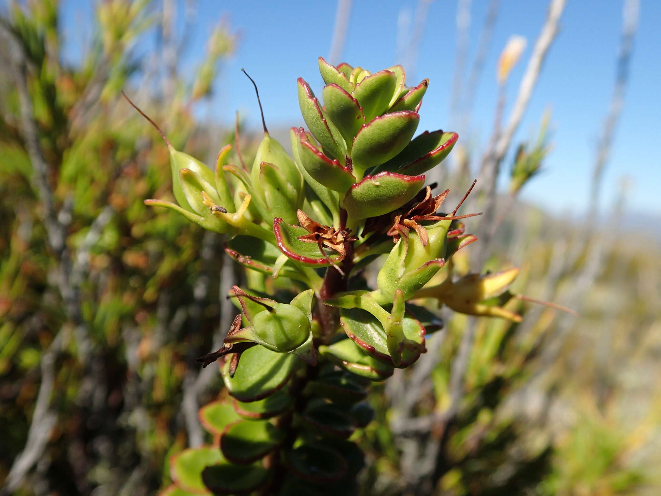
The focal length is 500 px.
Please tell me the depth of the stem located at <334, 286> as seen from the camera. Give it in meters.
~0.066 m.

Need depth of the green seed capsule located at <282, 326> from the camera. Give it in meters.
~0.053 m.

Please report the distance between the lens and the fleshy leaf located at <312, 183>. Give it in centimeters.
~6.7 cm.

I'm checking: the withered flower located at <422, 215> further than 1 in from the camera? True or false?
True.

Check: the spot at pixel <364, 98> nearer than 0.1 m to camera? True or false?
True.

